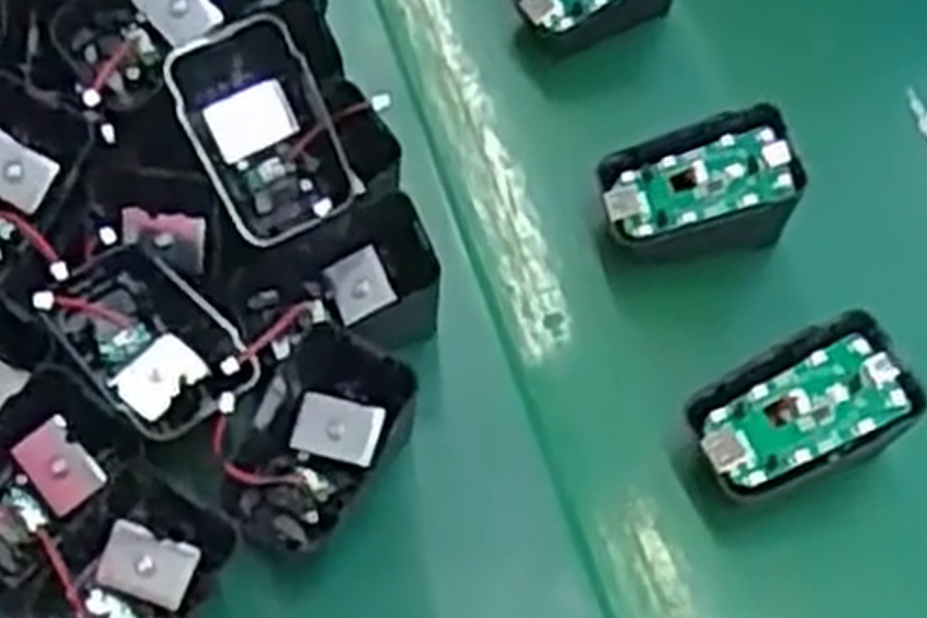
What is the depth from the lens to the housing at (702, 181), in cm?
49.4
